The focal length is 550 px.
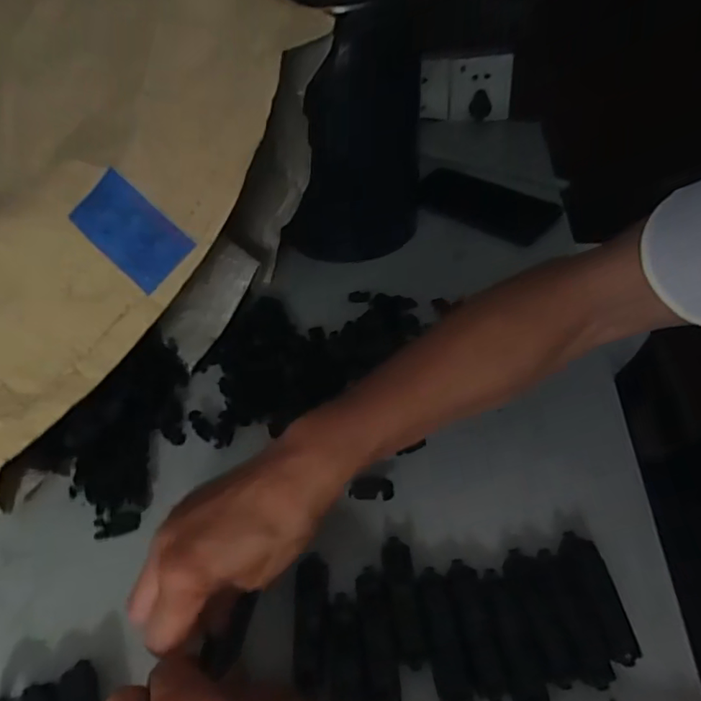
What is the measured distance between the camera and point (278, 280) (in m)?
0.545

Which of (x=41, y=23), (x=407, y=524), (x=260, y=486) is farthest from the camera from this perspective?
(x=41, y=23)

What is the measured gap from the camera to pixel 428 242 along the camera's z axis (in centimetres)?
57.0

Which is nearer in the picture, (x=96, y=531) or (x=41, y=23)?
(x=96, y=531)

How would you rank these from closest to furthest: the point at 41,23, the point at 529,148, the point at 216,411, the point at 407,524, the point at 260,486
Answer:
1. the point at 260,486
2. the point at 407,524
3. the point at 216,411
4. the point at 41,23
5. the point at 529,148

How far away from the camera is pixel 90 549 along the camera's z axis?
1.186 ft

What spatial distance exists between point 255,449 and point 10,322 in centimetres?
20.3

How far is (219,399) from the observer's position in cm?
44.6

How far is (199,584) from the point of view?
0.267m

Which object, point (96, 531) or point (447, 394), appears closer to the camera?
point (447, 394)

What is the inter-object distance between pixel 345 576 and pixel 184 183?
291mm

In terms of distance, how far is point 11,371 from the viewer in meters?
0.397

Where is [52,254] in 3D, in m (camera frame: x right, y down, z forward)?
(-0.220, -0.071, 0.407)

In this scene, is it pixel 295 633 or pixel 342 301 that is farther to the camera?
pixel 342 301

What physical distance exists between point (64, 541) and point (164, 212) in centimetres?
23.7

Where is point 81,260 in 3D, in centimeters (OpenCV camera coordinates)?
(-19.7, -6.6, 40.5)

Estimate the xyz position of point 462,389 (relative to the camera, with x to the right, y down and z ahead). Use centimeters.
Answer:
(6.4, 2.2, 31.5)

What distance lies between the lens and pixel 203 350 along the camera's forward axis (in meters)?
0.474

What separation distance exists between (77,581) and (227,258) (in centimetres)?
26.8

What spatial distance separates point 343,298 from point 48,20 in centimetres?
36.9

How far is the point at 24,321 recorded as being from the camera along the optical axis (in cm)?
40.5

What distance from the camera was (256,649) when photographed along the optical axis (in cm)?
31.3

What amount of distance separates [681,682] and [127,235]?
1.425 feet
